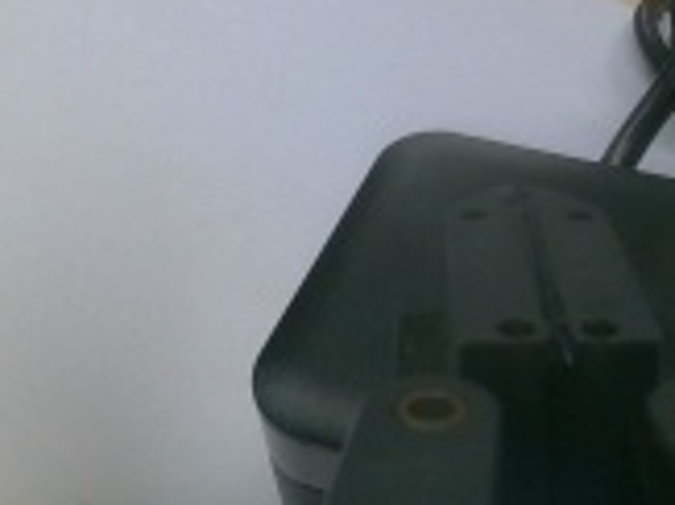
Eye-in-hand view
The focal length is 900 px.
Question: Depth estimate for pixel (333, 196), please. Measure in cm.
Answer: Estimated at 22.2 centimeters.

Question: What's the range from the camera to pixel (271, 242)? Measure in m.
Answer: Its depth is about 0.213 meters.

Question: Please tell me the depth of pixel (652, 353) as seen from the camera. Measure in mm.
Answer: 74 millimeters from the camera.

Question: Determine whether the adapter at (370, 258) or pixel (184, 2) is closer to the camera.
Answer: the adapter at (370, 258)

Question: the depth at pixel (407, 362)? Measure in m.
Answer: 0.095 meters or so.

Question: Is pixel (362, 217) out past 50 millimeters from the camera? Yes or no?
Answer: Yes.

